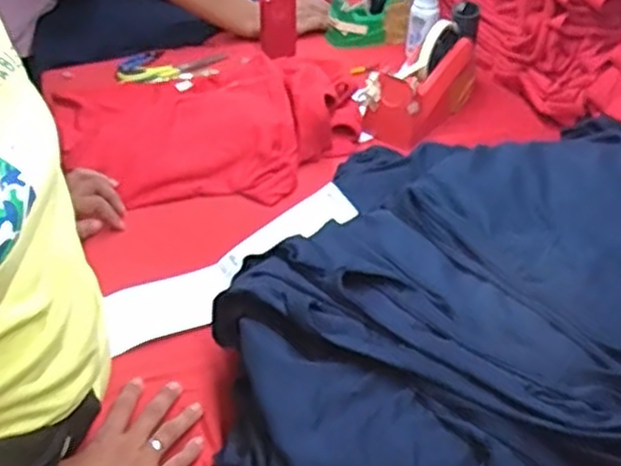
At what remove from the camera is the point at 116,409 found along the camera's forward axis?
1.998ft

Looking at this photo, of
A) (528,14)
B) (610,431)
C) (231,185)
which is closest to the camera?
(610,431)

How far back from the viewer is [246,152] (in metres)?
0.911

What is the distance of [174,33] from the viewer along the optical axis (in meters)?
1.238

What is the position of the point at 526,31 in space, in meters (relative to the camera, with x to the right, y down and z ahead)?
(0.305, -0.281, 1.041)

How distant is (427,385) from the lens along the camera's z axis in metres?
0.539

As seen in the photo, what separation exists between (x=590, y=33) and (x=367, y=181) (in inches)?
16.08

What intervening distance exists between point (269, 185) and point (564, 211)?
367 mm

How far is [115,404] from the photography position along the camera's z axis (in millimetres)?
613

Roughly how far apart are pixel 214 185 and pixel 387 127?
25.2 cm

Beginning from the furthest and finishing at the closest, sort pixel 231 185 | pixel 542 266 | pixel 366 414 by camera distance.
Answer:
pixel 231 185 > pixel 542 266 > pixel 366 414

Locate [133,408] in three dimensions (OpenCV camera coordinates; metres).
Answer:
(-0.153, 0.152, 0.616)

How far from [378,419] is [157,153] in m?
0.503

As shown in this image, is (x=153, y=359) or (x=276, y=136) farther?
(x=276, y=136)

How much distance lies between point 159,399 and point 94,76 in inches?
25.00

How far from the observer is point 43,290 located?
52.0 cm

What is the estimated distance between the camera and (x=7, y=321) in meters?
0.492

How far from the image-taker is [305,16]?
1219 millimetres

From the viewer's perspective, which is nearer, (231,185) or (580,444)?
(580,444)

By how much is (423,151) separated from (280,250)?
24.9 cm

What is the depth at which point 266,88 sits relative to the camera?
39.49 inches

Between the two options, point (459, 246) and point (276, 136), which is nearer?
point (459, 246)

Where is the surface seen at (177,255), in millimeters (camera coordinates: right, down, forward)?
(-152, 27, 828)
